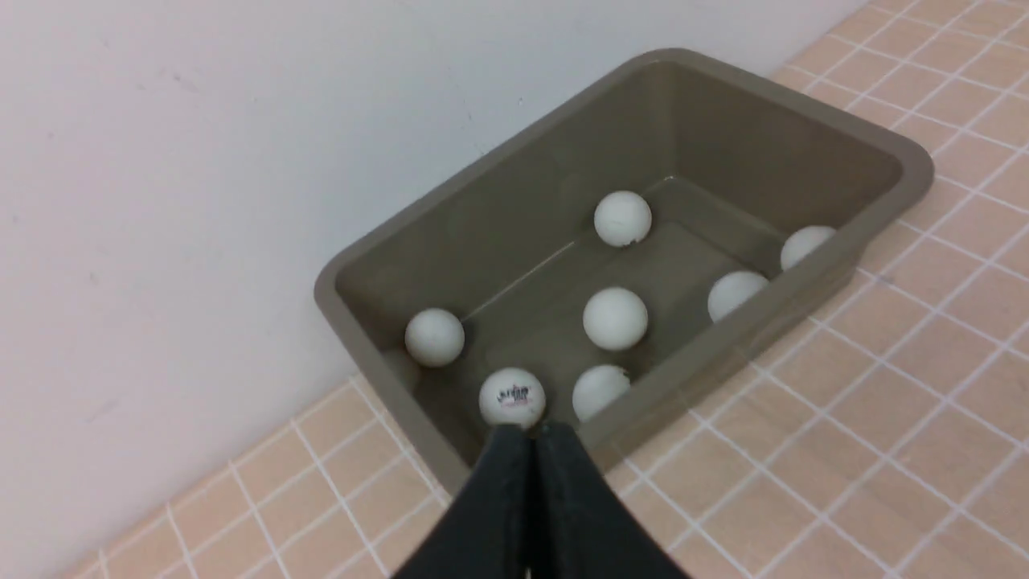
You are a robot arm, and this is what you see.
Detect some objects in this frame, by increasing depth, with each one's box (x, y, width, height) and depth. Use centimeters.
1. white ball: [572, 365, 58, 57], 40.0 cm
2. white ball: [479, 368, 67, 61], 41.4 cm
3. white ball: [707, 271, 62, 51], 42.3 cm
4. white ball: [781, 226, 54, 45], 42.9 cm
5. white ball: [583, 287, 65, 64], 43.1 cm
6. white ball: [383, 349, 38, 43], 45.8 cm
7. white ball: [404, 308, 61, 60], 46.8 cm
8. gray plastic bin: [315, 49, 618, 443], 48.4 cm
9. white ball: [594, 191, 58, 56], 49.5 cm

